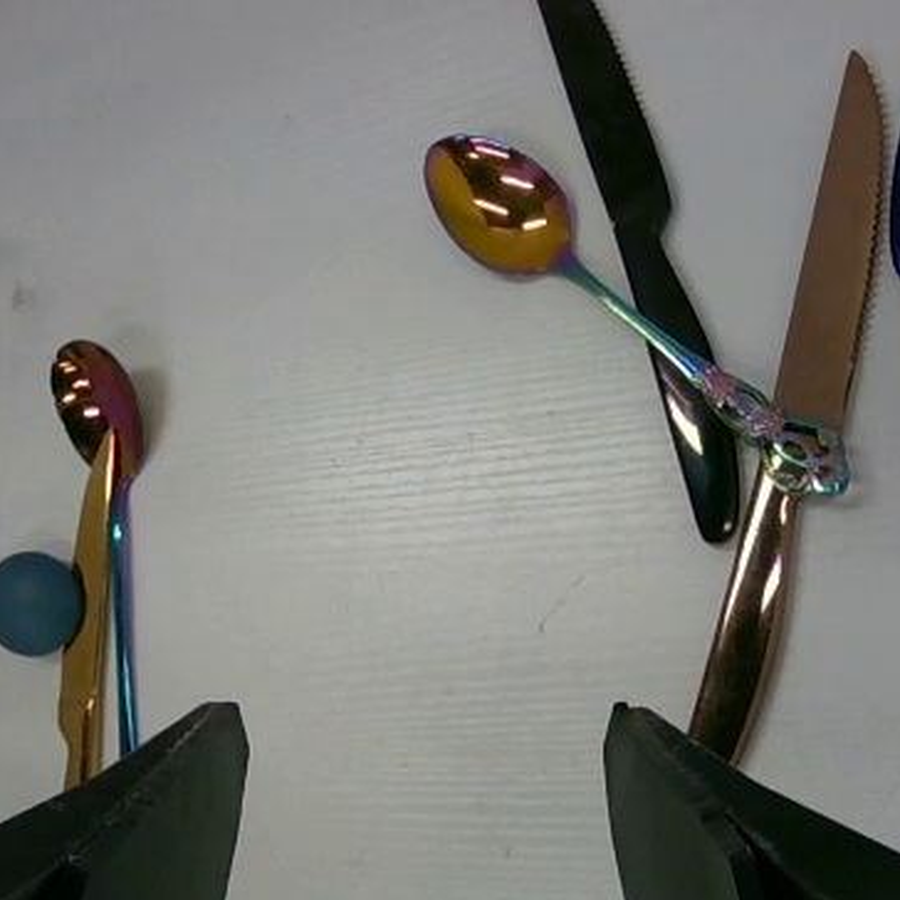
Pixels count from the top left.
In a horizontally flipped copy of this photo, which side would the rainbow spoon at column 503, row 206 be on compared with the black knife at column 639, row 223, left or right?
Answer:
right
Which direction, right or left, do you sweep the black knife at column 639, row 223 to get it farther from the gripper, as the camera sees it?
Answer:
right
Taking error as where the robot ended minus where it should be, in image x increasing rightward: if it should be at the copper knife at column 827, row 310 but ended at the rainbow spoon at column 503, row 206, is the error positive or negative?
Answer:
negative
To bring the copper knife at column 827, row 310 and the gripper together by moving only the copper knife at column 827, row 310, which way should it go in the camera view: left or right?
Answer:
left
